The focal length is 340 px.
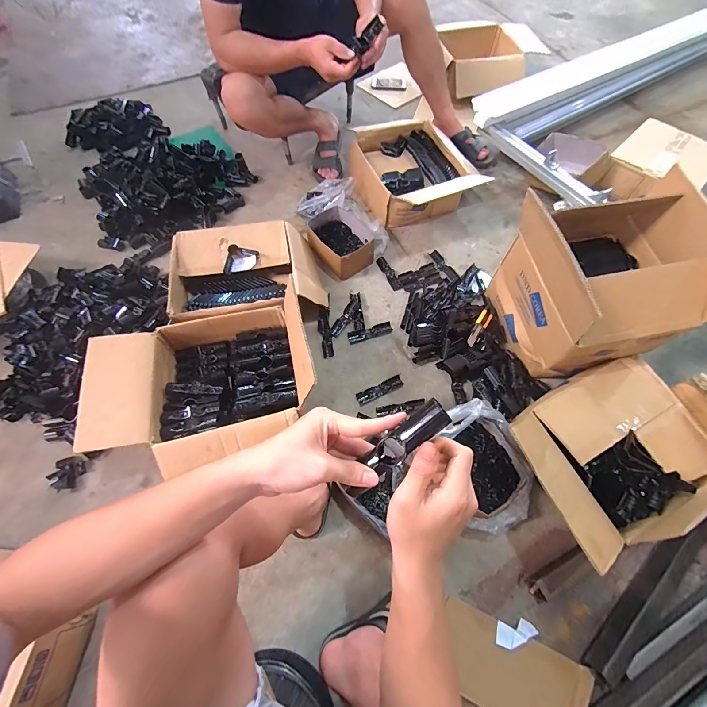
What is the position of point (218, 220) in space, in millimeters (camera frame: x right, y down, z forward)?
(-469, -461, 1164)

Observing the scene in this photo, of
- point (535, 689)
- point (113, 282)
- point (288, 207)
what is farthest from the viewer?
point (288, 207)

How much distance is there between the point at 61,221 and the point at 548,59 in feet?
7.106

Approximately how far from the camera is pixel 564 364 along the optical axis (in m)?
0.754

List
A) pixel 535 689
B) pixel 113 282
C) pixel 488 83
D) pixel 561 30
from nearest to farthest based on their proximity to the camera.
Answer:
1. pixel 535 689
2. pixel 113 282
3. pixel 488 83
4. pixel 561 30

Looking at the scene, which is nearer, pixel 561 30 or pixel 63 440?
pixel 63 440

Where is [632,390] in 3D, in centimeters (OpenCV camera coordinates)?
(62.9, 8.4, 75.8)

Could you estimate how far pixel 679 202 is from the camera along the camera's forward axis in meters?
0.678

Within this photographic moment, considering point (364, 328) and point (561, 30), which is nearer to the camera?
point (364, 328)

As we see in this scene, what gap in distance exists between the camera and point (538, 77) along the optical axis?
119.7cm

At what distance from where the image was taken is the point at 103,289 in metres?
0.950

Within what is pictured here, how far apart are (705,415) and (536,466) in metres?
0.428

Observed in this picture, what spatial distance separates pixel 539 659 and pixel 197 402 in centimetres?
88.0

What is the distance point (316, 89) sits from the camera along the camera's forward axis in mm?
1150

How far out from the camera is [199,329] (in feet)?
2.797

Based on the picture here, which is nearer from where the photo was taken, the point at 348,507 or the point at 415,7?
the point at 348,507

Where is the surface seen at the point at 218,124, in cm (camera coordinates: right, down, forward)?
(-59.0, -100.2, 147.0)

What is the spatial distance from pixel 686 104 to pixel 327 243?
1722 mm

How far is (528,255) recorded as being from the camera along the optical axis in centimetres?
76.4

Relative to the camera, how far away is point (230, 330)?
0.895 meters

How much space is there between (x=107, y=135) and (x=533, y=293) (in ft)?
5.267

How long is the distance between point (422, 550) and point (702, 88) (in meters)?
2.337

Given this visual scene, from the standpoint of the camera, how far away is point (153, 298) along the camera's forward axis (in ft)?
3.183
